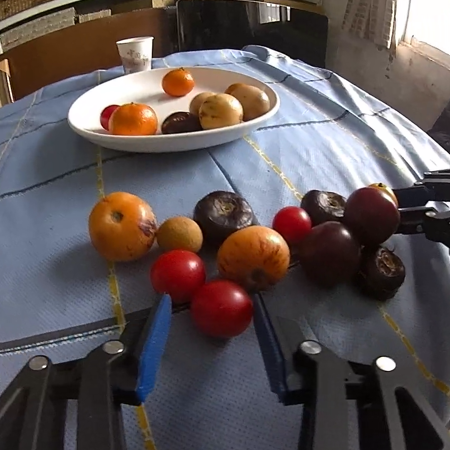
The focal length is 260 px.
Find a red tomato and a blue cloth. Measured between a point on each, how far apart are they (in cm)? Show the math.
Red tomato: pixel (222, 308), depth: about 11.9 cm
Blue cloth: pixel (21, 286), depth: about 14.5 cm
Offset across the image: about 14.2 cm
Depth offset = 14.5 - 11.9 = 2.6 cm
Distance = sqrt(offset across the image^2 + depth offset^2) = sqrt(14.2^2 + 2.6^2) = 14.4 cm
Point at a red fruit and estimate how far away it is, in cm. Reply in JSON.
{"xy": [371, 211], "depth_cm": 13.3}
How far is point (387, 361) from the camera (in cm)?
6.1
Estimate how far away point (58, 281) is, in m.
0.150
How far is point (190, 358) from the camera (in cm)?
12.3
